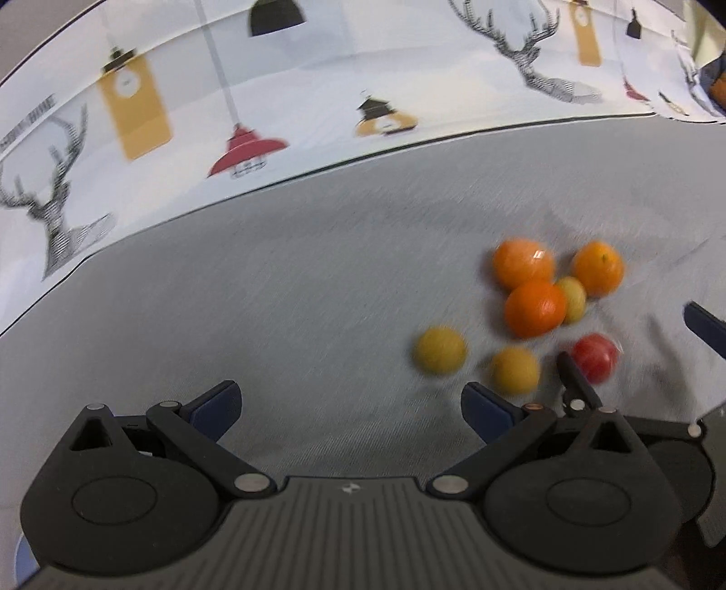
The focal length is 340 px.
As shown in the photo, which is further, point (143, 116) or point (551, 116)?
point (551, 116)

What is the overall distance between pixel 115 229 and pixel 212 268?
151 mm

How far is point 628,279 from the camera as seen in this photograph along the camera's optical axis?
0.189 m

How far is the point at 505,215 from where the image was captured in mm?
228

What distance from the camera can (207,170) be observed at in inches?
11.54

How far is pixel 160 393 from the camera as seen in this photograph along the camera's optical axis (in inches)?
7.42

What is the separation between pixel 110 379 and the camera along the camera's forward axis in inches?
7.69

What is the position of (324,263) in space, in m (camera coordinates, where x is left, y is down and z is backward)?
(0.020, -0.027, -0.224)

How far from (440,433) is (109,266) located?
29.9 centimetres

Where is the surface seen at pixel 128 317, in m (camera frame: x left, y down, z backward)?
(0.175, 0.010, -0.220)

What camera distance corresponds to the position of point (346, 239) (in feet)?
0.760

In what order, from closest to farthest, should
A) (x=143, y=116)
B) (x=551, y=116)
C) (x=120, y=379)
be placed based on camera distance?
(x=120, y=379), (x=143, y=116), (x=551, y=116)

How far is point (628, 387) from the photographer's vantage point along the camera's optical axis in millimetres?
154

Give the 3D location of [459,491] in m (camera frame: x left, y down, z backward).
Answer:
(-0.021, 0.037, -0.058)

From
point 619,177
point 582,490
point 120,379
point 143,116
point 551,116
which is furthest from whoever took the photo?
point 551,116

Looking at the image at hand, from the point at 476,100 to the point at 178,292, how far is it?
1.147 ft

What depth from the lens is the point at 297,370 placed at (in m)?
0.189

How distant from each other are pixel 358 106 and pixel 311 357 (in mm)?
262

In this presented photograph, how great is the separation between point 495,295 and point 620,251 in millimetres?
123

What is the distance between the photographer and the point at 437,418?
168 mm

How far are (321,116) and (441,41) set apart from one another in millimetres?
177

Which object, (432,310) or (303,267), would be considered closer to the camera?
(432,310)

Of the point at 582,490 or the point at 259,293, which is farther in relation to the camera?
the point at 259,293
